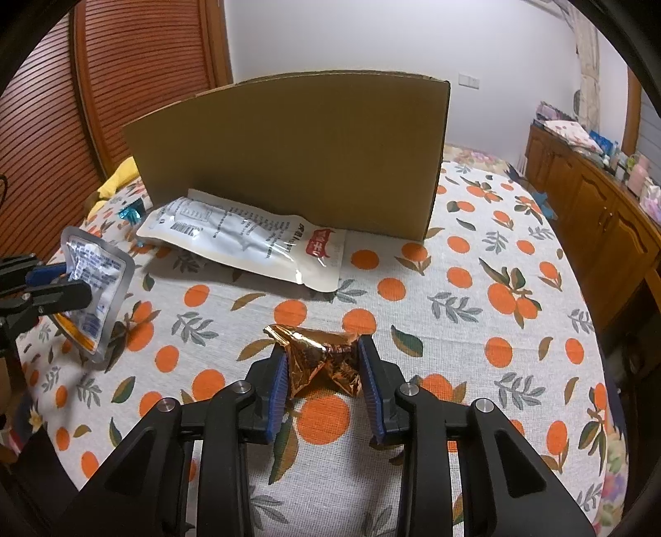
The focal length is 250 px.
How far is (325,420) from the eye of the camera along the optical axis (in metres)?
0.106

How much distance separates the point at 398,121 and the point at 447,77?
78.44 inches

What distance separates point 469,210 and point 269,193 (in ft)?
0.634

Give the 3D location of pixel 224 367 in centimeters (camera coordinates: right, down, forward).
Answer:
(-5.5, 5.2, 12.8)

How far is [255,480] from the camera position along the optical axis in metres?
0.085

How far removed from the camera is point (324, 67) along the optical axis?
149.3 cm

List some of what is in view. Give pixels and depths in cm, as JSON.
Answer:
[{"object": "copper foil wrapper", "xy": [326, 359], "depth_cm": 10.7}]

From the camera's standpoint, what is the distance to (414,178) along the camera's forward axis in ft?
0.502

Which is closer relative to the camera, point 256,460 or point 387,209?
point 256,460

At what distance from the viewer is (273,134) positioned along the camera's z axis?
0.156 meters

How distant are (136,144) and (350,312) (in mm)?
268

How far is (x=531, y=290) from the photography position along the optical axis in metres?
0.146

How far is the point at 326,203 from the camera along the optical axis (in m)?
0.191

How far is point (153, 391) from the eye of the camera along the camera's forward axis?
11.5 centimetres

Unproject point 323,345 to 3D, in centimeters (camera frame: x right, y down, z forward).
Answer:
(0.0, 3.1, 10.8)

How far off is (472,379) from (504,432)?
68 millimetres

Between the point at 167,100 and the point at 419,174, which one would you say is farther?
the point at 167,100
